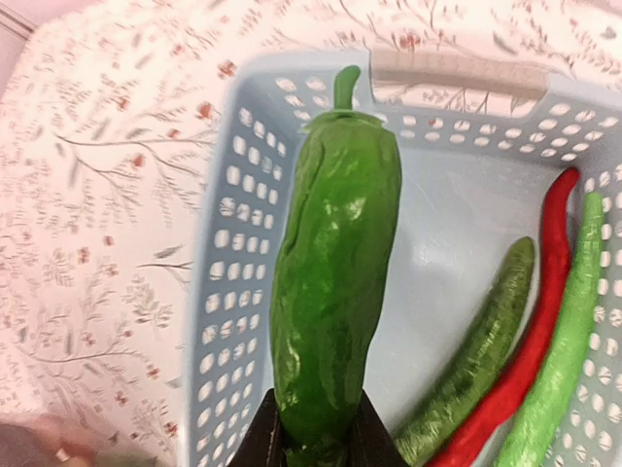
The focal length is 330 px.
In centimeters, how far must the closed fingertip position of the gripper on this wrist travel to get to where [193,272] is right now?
7.4

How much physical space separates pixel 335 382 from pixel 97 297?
26.7 centimetres

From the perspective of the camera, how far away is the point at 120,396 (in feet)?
0.77

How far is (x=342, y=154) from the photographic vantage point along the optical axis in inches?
2.72

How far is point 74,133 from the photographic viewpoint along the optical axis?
0.940 feet

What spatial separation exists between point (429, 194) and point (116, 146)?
0.27 m

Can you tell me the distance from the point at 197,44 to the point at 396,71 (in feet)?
0.71

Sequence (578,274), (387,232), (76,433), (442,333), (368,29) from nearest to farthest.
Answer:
(387,232), (578,274), (442,333), (368,29), (76,433)

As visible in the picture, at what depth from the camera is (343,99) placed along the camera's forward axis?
9.0 cm

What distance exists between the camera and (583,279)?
0.13m

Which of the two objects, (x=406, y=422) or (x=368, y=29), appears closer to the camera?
(x=406, y=422)

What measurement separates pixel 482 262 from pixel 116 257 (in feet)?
0.91

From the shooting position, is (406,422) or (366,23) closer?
(406,422)

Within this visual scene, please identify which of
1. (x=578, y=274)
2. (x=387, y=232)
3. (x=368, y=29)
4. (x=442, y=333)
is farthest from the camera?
(x=368, y=29)

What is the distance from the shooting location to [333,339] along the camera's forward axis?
2.74 inches

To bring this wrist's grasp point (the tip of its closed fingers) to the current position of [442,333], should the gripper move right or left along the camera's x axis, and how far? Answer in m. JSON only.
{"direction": "right", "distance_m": 0.076}

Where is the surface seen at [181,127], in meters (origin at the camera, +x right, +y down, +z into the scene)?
(-0.107, -0.084, 0.247)

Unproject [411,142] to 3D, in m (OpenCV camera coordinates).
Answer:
(0.059, -0.053, 0.188)

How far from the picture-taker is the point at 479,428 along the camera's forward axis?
0.499ft

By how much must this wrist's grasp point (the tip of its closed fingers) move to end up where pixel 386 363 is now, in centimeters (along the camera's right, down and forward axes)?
(4.3, 2.7, 9.3)

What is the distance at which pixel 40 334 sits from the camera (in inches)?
10.60

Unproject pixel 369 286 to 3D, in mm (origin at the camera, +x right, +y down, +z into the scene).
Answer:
(13, 12, 73)

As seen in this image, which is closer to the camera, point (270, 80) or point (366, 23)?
point (270, 80)

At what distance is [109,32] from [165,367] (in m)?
0.38

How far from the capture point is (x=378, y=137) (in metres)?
0.07

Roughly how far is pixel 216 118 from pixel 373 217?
208 mm

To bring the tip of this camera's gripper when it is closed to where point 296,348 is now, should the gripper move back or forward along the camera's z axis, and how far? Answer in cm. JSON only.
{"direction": "back", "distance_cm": 2.3}
